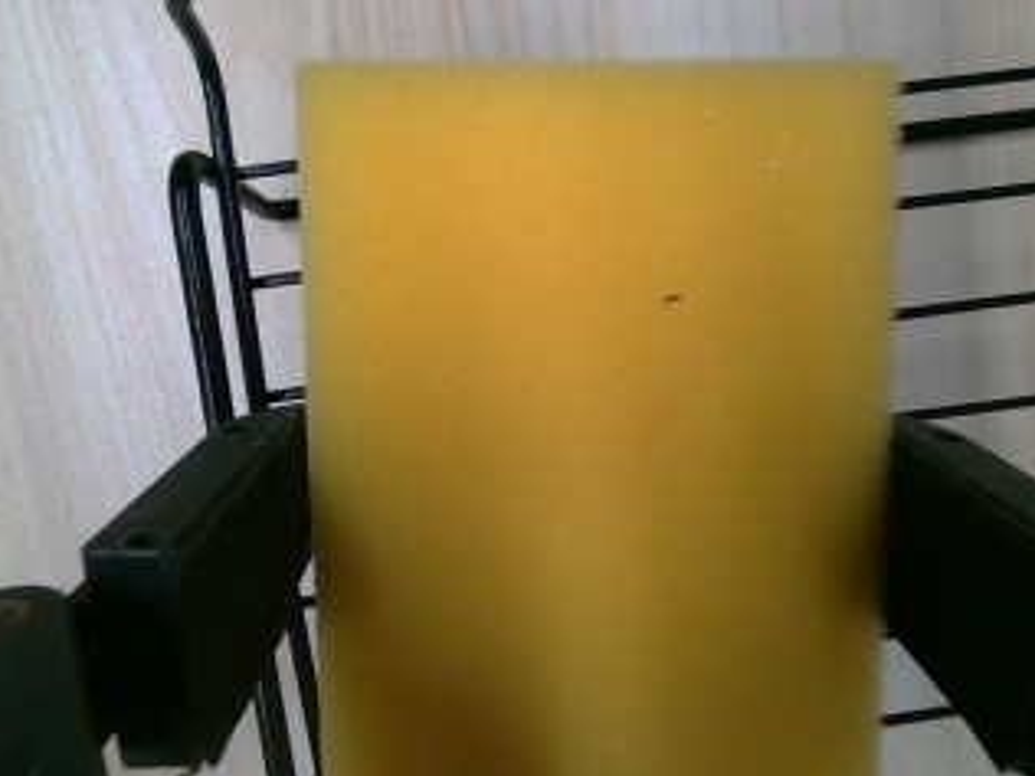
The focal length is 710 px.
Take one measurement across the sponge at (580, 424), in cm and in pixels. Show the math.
True size ~ 6.0 cm
Endpoints: (309, 424), (885, 424)
Size in pixels = 885 - 309 = 576 px
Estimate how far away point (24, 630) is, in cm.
5.8
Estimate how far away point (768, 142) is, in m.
0.07
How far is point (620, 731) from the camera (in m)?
0.07
